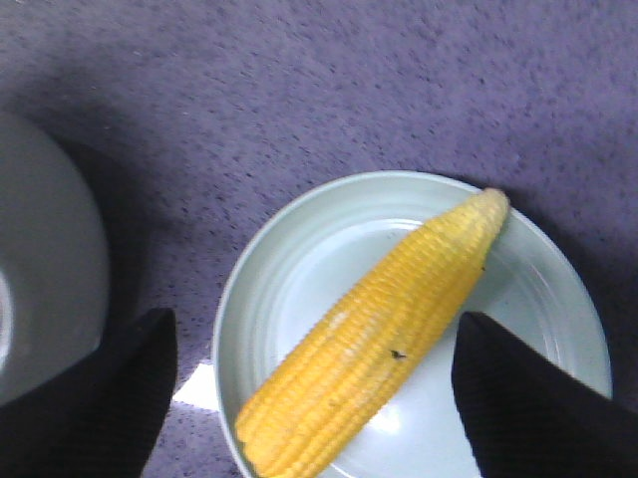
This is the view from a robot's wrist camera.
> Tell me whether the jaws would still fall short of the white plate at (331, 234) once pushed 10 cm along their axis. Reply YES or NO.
YES.
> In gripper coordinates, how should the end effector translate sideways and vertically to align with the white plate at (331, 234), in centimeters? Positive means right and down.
(0.8, 3.4)
